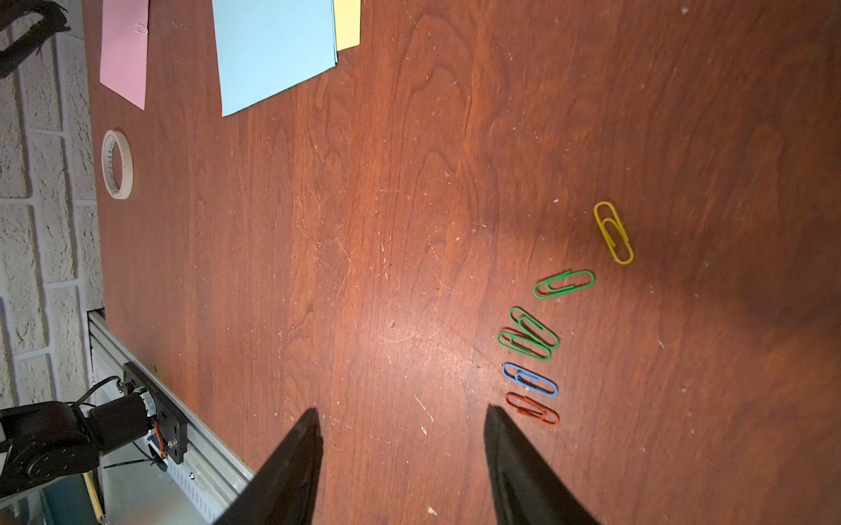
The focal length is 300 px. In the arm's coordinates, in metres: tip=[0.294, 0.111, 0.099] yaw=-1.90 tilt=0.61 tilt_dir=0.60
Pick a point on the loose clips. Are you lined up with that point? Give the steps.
Loose clips: at (530, 340)
Going straight down, the gripper lands at: (483, 334)
Gap right in the picture ≈ 0.026 m
Gap up in the picture ≈ 0.002 m
Picture right, in the arm's axes = (cos(yaw), sin(yaw)) = (cos(-1.90), sin(-1.90)) = (-0.323, -0.946)
Picture up, in the arm's axes = (-sin(yaw), cos(yaw)) = (0.946, -0.323)
Move = gap right · picture right + gap up · picture up = 0.026 · (-0.323, -0.946) + 0.002 · (0.946, -0.323) = (-0.007, -0.025) m
Goal = tip + move = (0.294, 0.111) + (-0.007, -0.025) = (0.287, 0.086) m
Length of the move = √((-0.007)² + (-0.025)²) = 0.026 m
Lined up (within 0.02 m)? 0.026 ≥ 0.02, so no
